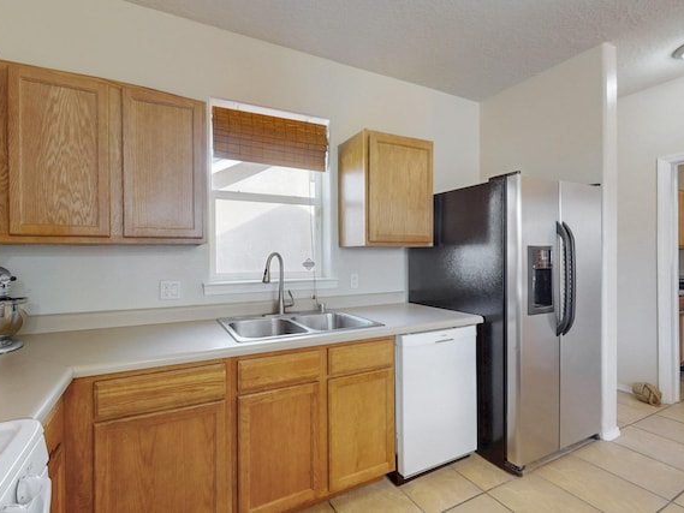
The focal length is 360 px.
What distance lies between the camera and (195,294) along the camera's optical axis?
2117 mm

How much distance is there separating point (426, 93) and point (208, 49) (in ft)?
5.57

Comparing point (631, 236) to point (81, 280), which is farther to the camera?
point (631, 236)

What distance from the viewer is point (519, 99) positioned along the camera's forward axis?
2.87m

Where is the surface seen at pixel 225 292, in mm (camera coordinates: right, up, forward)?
(-709, -219, 2186)

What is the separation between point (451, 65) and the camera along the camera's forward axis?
2.61m

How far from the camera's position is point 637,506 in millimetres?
1725

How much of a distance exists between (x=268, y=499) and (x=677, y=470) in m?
2.28

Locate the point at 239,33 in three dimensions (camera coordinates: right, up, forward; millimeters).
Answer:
(-630, 1383, 2215)

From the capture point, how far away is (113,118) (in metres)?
1.67

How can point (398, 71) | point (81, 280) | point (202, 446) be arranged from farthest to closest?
point (398, 71), point (81, 280), point (202, 446)

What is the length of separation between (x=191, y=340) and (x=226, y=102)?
1.47 m

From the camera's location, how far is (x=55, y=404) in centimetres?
113

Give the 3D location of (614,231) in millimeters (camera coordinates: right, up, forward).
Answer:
(1887, 175, 2427)

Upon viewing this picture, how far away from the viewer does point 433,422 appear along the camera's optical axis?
1993mm

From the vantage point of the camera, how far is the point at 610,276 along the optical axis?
240 centimetres

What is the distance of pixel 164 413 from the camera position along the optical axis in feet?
4.62

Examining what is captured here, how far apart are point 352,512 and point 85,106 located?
2278mm

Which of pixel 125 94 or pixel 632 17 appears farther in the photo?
pixel 632 17

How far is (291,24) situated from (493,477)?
9.46ft

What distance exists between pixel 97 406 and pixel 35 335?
2.44 feet

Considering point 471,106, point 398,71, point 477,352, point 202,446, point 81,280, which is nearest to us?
point 202,446
